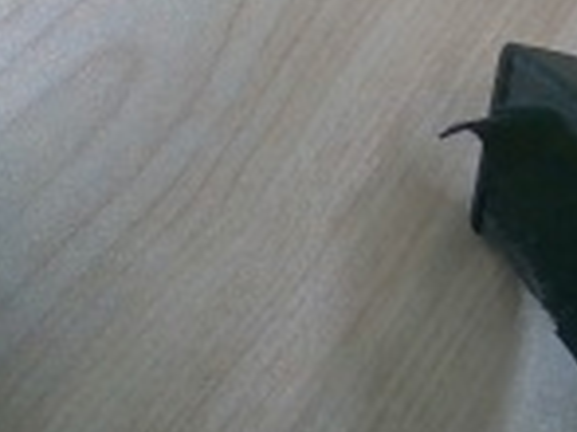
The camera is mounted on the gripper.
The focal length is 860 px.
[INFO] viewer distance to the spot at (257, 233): 106 millimeters
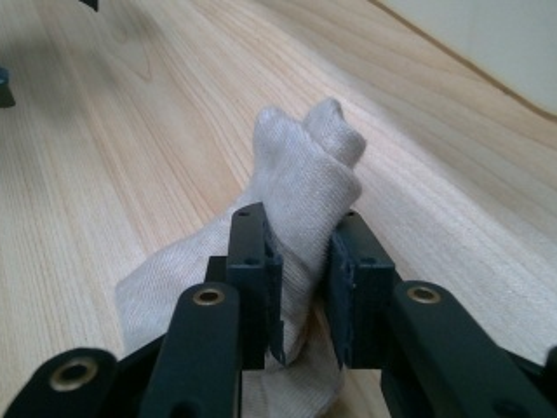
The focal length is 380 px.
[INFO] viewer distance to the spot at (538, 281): 114 millimeters
